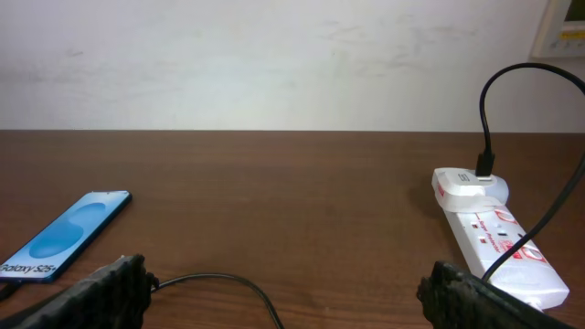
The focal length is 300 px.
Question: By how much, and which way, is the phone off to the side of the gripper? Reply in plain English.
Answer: It comes to 27.7 cm left.

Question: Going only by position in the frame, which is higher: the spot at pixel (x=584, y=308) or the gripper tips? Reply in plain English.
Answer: In the frame, the gripper tips appear higher than the spot at pixel (x=584, y=308).

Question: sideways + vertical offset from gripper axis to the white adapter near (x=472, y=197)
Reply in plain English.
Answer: Move the gripper 19.9 cm right and 9.8 cm down.

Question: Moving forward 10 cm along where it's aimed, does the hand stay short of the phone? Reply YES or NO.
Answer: YES.

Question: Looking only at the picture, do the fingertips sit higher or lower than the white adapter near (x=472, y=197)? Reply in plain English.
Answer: The fingertips are lower in the picture.

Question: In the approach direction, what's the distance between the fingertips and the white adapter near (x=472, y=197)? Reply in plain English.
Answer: Looks like 20.9 cm.

